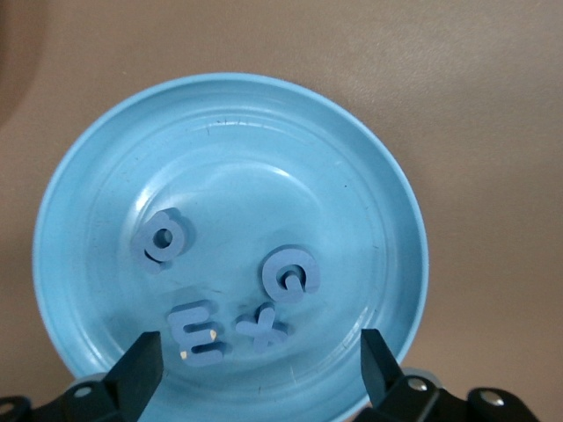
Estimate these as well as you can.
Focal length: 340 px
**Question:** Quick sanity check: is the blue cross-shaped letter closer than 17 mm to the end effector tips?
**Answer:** No.

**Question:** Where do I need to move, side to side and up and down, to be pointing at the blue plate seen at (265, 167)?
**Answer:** 1 mm to the right and 81 mm up to line up with the blue plate.

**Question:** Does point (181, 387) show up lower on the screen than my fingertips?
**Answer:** Yes.

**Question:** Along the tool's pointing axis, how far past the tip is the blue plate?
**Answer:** That'd be 28 mm.

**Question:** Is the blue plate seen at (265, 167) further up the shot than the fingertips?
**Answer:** Yes.

